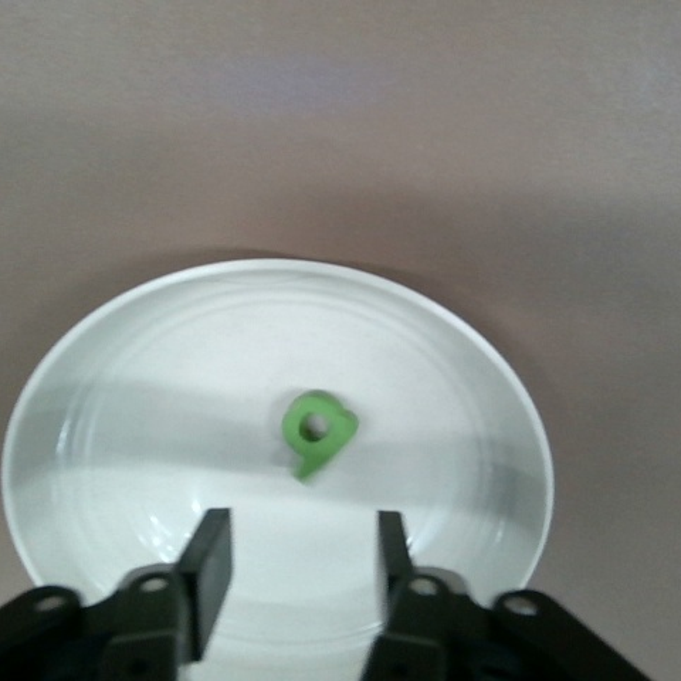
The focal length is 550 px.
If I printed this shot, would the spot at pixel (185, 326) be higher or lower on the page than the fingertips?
higher

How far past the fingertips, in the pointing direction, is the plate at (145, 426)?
about 0.045 m

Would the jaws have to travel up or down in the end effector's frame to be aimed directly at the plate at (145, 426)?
up

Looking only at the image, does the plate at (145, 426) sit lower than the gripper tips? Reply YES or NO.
NO

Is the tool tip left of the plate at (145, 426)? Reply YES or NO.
NO

